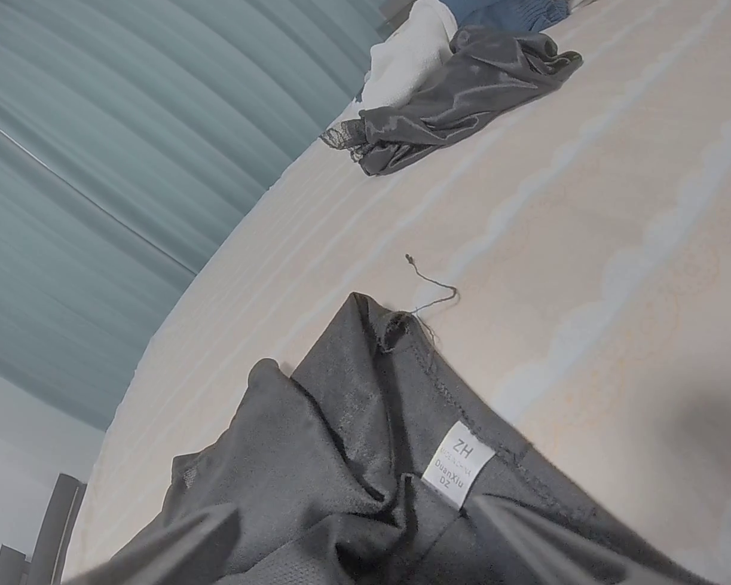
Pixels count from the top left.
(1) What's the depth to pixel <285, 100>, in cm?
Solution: 134.7cm
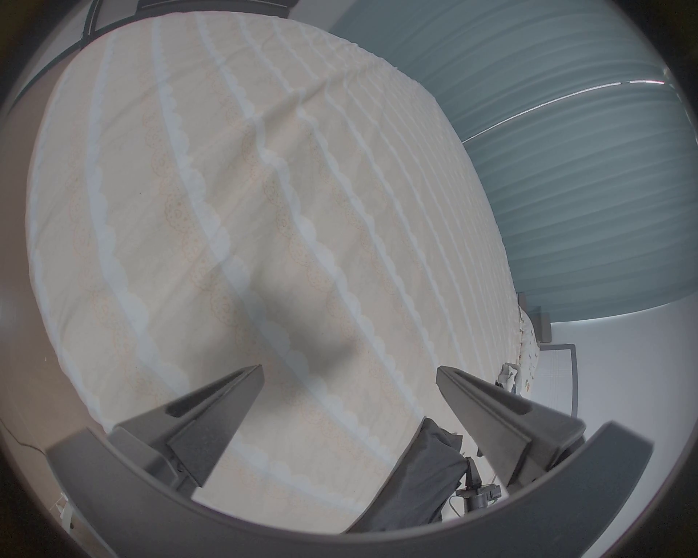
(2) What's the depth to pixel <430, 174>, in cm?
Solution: 36.3cm
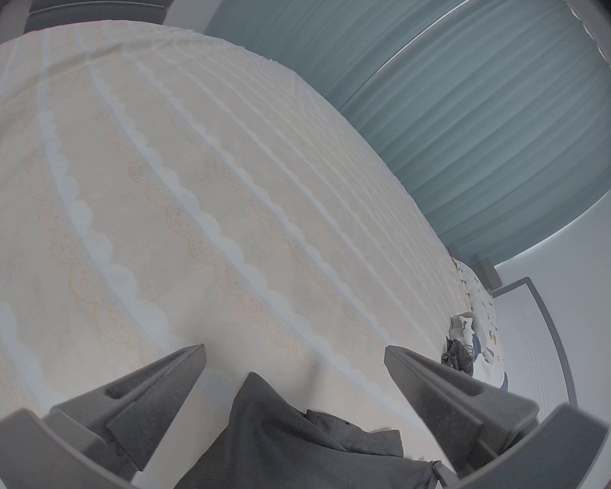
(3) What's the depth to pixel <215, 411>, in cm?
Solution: 8.4cm
